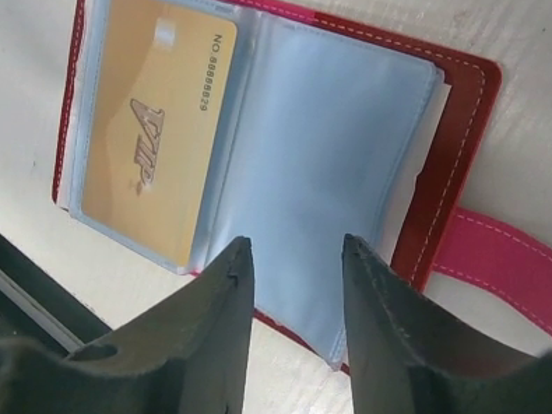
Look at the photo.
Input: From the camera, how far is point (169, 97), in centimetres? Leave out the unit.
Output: 18.5
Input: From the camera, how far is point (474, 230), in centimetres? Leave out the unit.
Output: 15.6
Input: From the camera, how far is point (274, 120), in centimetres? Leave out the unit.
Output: 17.0
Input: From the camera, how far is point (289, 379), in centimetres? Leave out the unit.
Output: 20.1
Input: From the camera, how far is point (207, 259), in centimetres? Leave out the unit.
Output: 19.4
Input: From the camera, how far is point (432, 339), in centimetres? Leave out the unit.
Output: 8.0
